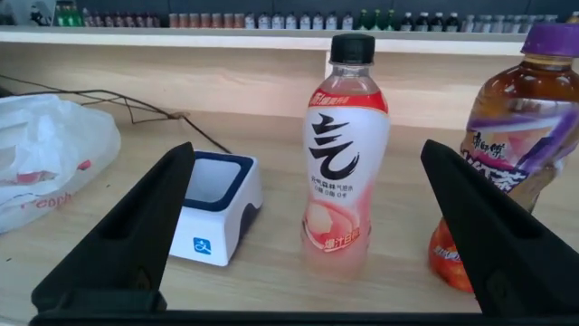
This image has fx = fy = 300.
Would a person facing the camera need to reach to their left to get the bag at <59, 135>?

No

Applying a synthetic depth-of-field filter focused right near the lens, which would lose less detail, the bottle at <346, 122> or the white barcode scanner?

The bottle

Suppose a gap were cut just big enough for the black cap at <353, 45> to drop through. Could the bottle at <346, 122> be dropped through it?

No

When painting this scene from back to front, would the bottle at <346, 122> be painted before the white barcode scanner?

No

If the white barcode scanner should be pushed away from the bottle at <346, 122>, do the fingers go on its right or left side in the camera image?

Right

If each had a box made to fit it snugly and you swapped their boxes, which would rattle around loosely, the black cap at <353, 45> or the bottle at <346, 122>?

The black cap

